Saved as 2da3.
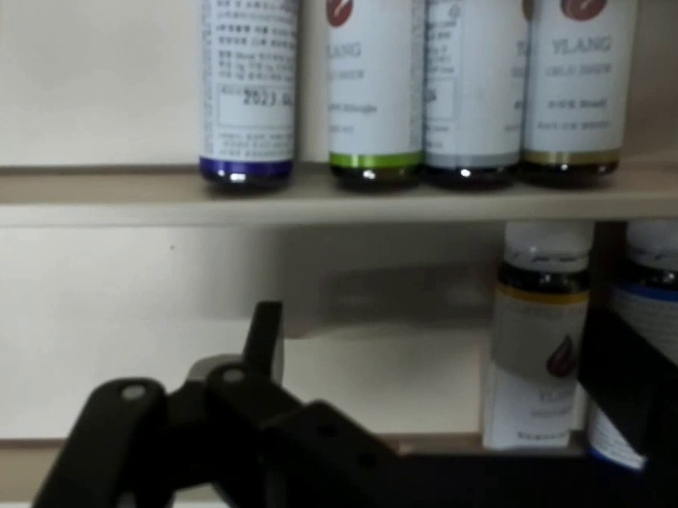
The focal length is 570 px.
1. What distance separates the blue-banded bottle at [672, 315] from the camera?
0.147 metres
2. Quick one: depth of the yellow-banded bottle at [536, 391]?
0.153 metres
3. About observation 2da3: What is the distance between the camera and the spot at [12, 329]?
0.169 metres
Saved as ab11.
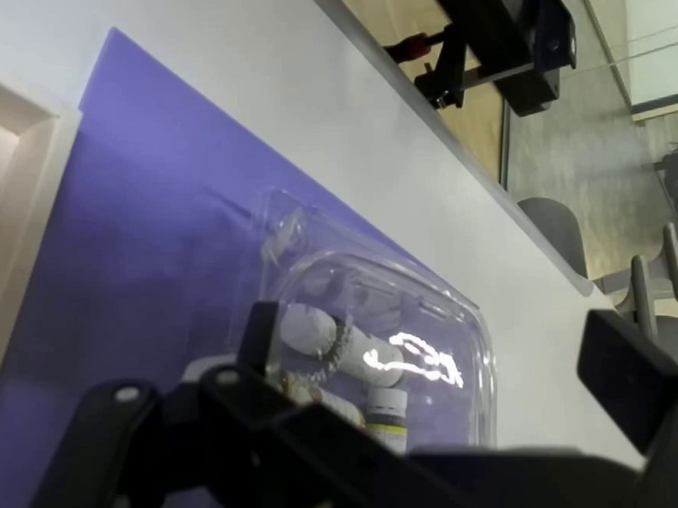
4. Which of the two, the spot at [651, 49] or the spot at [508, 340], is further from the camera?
the spot at [651, 49]
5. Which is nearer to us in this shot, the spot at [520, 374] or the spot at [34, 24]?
the spot at [34, 24]
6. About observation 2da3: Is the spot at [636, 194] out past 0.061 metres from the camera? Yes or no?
yes
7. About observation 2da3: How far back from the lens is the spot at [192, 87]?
0.150 metres
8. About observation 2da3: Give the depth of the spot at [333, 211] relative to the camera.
0.140 metres
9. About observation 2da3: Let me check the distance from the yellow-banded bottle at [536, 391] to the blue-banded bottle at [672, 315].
0.039 metres
